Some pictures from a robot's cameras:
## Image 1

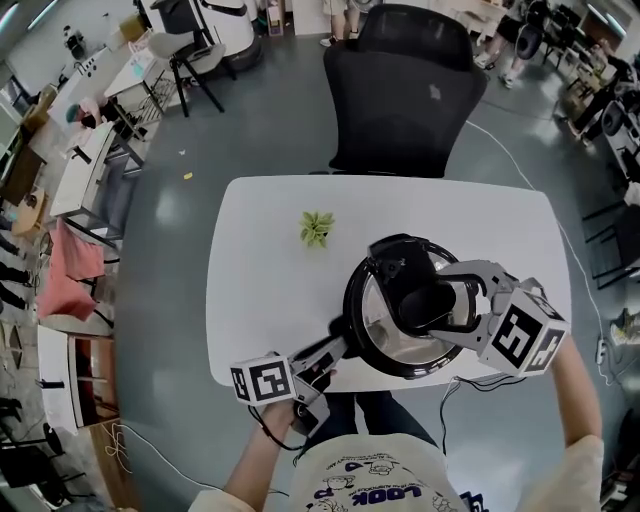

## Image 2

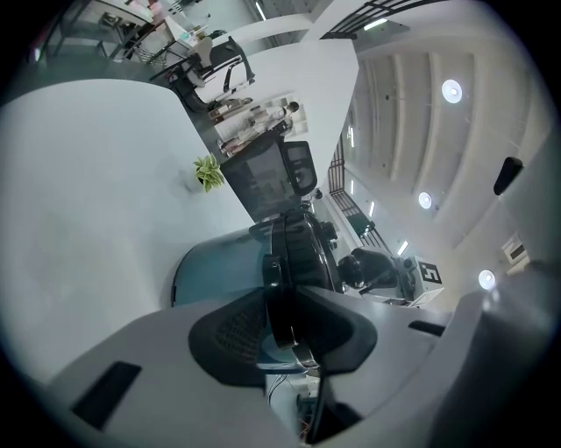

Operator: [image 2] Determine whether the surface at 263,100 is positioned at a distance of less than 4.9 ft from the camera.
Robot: No.
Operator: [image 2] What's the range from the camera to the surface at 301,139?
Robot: Approximately 10.2 ft.
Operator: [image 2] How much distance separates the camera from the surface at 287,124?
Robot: Approximately 9.0 ft.
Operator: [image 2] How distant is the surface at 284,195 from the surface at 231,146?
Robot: Approximately 7.6 ft.
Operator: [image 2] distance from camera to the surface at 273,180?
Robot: Approximately 2.6 ft.
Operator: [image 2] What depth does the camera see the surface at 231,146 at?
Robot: Approximately 8.0 ft.
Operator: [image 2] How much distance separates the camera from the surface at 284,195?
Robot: Approximately 2.8 ft.
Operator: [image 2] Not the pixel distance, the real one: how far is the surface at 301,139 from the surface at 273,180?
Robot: Approximately 9.9 ft.
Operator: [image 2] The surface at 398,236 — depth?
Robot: Approximately 16.6 ft.
